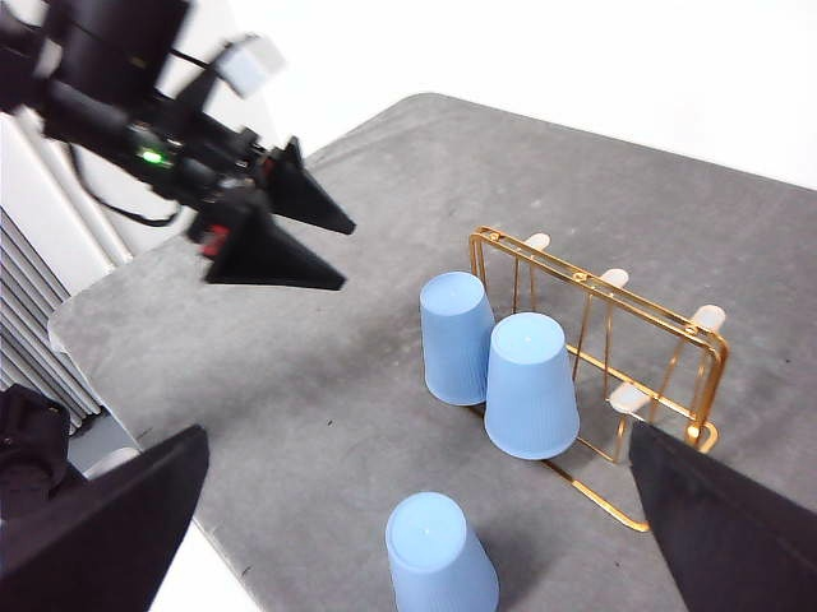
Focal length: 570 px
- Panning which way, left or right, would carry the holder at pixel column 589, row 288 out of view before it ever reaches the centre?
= left
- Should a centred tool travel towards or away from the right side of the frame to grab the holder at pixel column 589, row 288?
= towards
